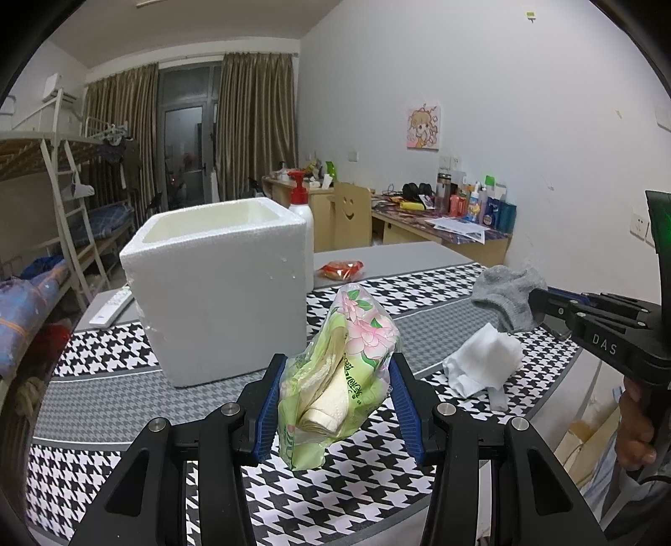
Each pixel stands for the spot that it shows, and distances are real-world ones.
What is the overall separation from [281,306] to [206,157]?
3843mm

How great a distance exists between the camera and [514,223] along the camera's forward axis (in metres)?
1.018

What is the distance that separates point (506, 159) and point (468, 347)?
3.943 ft

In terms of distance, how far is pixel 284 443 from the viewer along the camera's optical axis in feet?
0.294

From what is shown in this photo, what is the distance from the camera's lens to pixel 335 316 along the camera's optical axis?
116 millimetres

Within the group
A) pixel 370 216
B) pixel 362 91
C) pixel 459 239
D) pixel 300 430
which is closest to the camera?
pixel 300 430

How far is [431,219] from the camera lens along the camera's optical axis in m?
1.044

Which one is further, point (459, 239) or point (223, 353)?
point (459, 239)

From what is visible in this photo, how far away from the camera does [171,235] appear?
0.291m

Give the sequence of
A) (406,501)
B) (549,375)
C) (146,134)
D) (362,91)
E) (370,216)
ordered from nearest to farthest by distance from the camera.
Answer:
(406,501) < (549,375) < (370,216) < (362,91) < (146,134)

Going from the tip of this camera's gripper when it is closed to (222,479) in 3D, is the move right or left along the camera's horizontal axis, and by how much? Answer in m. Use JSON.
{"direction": "left", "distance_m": 0.028}

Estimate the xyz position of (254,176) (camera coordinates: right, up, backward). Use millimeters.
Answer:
(-1190, 1656, -3304)

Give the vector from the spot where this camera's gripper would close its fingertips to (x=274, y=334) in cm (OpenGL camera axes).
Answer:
(-6.5, -0.9, -13.0)

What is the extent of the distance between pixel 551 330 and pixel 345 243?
46.19 inches

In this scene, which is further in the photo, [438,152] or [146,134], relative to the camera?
[146,134]

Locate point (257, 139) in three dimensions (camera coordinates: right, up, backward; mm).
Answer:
(-1139, 2174, -3081)

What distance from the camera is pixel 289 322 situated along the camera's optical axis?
0.861ft

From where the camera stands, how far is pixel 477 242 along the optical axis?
84.0cm

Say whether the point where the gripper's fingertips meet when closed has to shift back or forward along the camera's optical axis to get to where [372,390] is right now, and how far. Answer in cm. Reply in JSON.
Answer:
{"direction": "back", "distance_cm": 3.2}

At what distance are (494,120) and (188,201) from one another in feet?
12.400

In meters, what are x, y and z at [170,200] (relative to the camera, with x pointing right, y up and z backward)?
(-2.447, 1.339, -3.039)

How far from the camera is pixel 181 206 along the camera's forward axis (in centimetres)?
315.9

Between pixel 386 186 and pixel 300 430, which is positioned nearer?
pixel 300 430

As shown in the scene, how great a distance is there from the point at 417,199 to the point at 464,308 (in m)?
1.097

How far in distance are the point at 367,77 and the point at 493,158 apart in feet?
4.756

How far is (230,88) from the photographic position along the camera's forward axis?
252.5 centimetres

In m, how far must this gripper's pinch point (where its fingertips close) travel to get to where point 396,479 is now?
0.133
